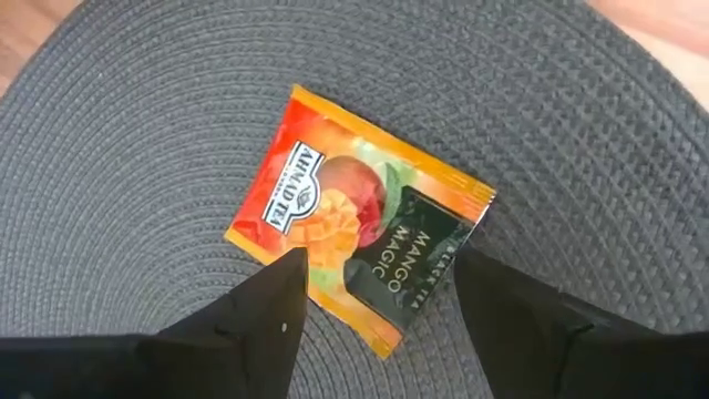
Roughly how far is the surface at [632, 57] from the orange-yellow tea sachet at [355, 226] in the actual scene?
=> 9.3 centimetres.
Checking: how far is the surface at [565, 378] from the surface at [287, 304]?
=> 5.5 centimetres.
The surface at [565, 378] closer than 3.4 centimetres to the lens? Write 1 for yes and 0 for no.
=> 0
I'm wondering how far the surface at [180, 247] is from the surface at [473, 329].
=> 12.0 centimetres.
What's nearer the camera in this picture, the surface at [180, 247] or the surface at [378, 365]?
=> The surface at [378, 365].
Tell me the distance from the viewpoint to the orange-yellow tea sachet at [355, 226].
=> 12.0 centimetres.
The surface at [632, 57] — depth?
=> 9.8 centimetres.
